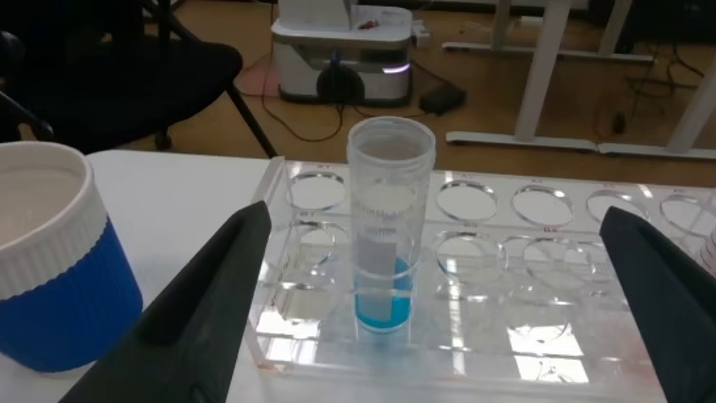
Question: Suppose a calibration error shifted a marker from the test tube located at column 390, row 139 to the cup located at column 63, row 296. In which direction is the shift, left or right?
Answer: left

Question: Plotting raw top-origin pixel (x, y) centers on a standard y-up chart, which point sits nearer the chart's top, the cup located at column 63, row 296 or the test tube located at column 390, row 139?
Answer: the cup

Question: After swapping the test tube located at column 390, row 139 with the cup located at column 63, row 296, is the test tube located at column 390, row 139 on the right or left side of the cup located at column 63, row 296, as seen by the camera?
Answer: left

